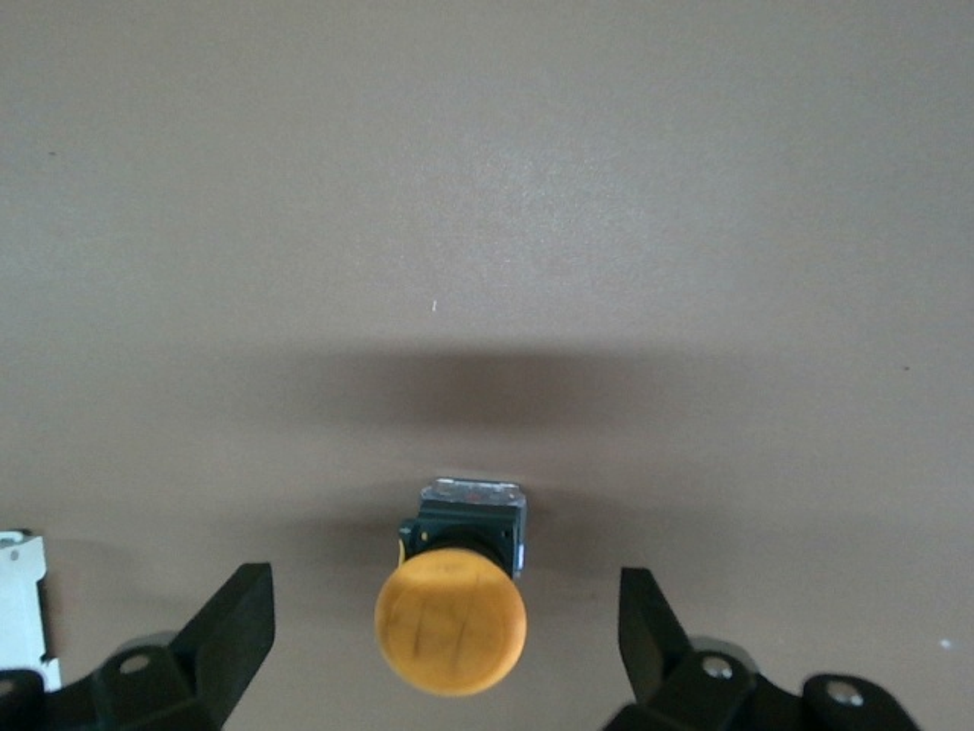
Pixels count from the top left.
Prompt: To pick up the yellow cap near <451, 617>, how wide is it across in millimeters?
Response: The yellow cap near <451, 617>: about 37 mm.

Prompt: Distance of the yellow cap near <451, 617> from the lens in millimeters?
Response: It's roughly 142 mm from the lens.

